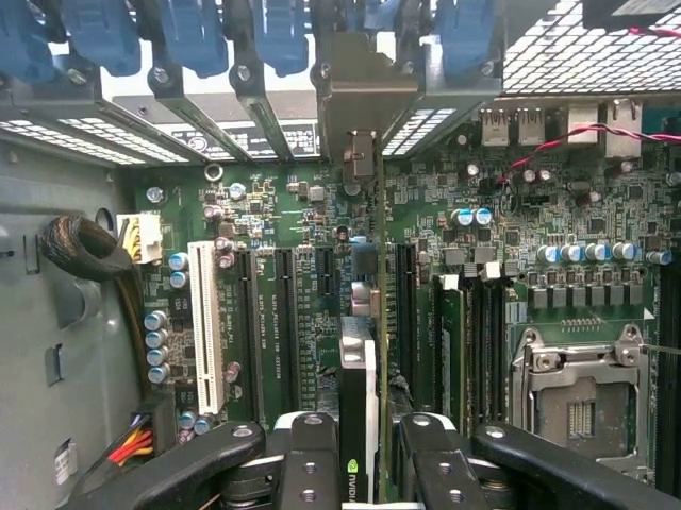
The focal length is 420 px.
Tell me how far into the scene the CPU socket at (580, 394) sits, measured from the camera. 22.4cm
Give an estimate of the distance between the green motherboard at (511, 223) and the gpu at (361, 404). 13.6cm
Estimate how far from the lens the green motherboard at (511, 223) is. 21.8cm
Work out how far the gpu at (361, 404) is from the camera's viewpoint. 13.1cm
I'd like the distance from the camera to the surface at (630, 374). 22.3cm
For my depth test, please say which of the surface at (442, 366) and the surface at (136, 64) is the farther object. the surface at (442, 366)
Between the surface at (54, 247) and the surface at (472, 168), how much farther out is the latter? 5.8cm
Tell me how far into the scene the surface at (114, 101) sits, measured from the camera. 11.0cm
